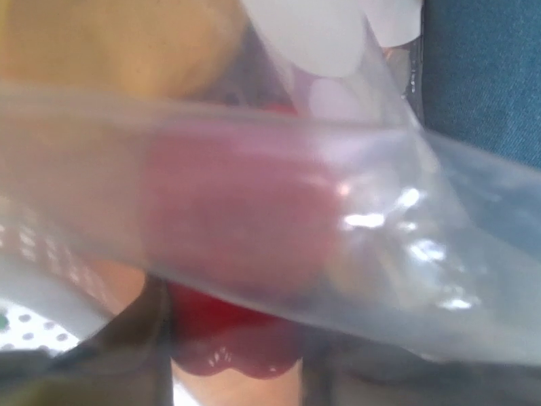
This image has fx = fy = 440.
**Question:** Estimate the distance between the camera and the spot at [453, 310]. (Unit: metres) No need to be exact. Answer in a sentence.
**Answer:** It's roughly 0.13 m from the lens.

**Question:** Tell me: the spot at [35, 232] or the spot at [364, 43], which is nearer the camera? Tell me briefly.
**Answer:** The spot at [35, 232], by the look of it.

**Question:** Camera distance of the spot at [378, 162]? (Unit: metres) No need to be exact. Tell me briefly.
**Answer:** Roughly 0.12 m from the viewpoint.

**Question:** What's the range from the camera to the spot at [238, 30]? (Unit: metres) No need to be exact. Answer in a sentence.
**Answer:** I'd say 0.12 m.

